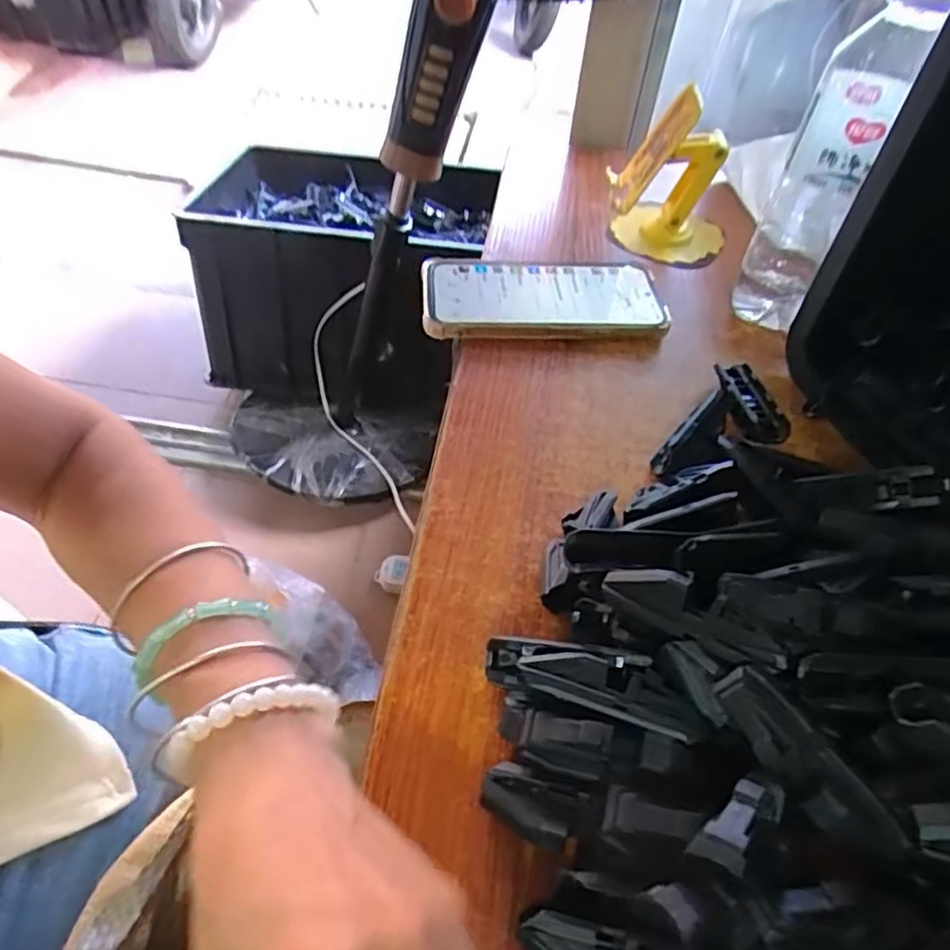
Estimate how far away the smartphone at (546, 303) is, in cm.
46.8
